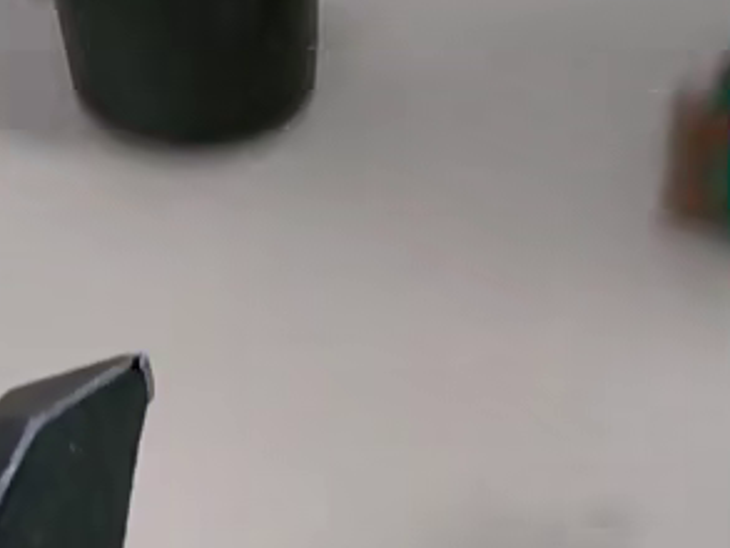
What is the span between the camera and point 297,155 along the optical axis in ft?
0.589

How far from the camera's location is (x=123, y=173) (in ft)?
0.563

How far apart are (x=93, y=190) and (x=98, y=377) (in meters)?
0.087

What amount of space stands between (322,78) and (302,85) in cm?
1.2

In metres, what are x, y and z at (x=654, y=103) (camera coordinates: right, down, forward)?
(0.056, -0.033, 0.191)

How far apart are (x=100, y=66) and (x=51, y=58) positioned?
0.074 feet

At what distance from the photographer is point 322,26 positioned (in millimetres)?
203

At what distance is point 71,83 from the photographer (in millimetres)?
185

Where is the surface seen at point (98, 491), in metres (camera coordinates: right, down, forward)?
(-0.023, 0.019, 0.084)

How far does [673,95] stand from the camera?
7.61 inches

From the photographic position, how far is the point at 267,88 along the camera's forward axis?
0.577 feet

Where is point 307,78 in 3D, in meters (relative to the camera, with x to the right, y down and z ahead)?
(-0.011, -0.036, 0.185)

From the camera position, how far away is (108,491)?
0.282 feet

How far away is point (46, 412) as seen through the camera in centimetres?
7.6

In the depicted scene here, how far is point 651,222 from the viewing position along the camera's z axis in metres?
0.170
